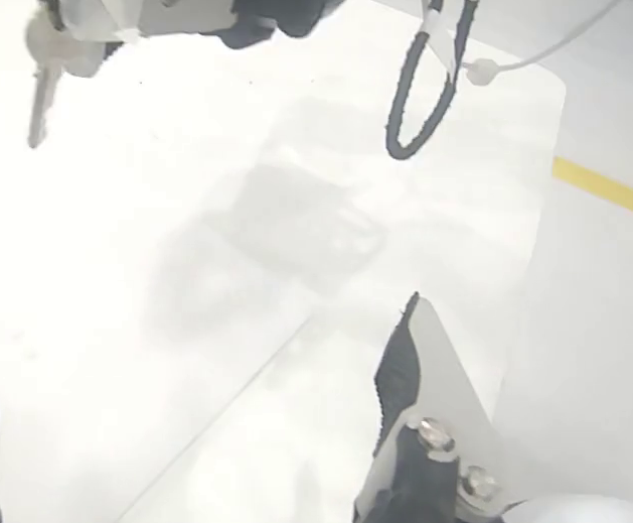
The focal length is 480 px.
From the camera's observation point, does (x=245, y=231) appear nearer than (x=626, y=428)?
Yes

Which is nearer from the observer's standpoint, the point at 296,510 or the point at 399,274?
the point at 296,510

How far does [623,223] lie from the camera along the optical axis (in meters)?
1.598

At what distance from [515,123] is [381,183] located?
184mm

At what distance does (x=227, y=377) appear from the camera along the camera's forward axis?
0.274 metres

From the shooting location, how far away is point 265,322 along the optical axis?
0.993ft

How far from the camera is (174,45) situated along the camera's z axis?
1.512ft

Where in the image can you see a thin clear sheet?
(259,405)

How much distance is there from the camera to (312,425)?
27.4 cm

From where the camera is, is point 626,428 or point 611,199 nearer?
point 626,428

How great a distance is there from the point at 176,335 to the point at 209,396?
0.140 feet

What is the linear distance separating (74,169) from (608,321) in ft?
4.455

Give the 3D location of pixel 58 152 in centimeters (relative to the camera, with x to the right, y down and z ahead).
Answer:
(-19.6, -8.7, 34.1)

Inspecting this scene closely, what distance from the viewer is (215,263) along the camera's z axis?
0.319 meters

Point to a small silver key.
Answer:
(40,102)

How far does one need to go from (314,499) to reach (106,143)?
0.292m

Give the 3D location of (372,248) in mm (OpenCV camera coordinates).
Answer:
(38, -9, 366)

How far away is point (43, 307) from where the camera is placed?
0.263m

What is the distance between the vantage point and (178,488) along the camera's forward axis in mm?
231
